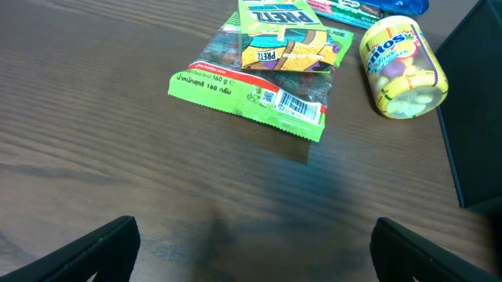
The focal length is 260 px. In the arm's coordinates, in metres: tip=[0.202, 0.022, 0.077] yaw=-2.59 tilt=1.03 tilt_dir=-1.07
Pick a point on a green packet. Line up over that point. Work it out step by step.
Green packet: at (279, 98)
Where the gripper would land: (239, 263)
Gap right in the picture ≈ 0.027 m
Gap up in the picture ≈ 0.124 m
Picture right, in the arm's axes = (cos(yaw), sin(yaw)) = (cos(-2.59), sin(-2.59)) = (-0.852, -0.524)
Picture up, in the arm's axes = (-sin(yaw), cos(yaw)) = (0.524, -0.852)
Move = gap right × picture right + gap up × picture up = 0.027 × (-0.852, -0.524) + 0.124 × (0.524, -0.852) = (0.042, -0.120) m
Target = tip + move = (0.202, 0.022) + (0.042, -0.120) = (0.244, -0.098) m
Length of the move = √(0.042² + (-0.120)²) = 0.127 m
Lined up before moving (within 0.02 m)? 0.127 ≥ 0.02, so no
